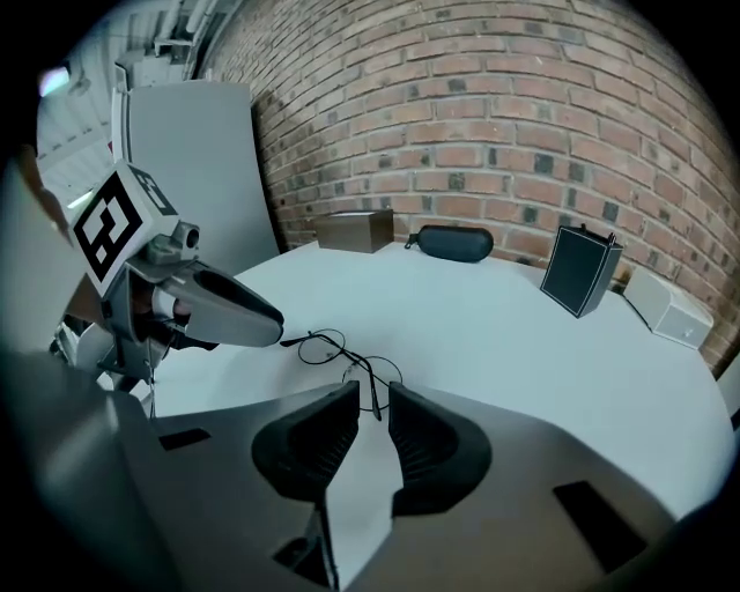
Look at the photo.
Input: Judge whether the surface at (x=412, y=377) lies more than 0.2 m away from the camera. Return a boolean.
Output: false
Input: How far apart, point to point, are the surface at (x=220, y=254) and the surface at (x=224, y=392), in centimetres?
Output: 65.3 cm
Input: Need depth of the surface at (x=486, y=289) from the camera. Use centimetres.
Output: 26.3 cm
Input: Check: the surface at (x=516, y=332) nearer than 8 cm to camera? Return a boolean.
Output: false
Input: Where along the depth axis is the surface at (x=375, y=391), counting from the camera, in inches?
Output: 5.8 in
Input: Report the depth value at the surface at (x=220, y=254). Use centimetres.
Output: 54.5 cm
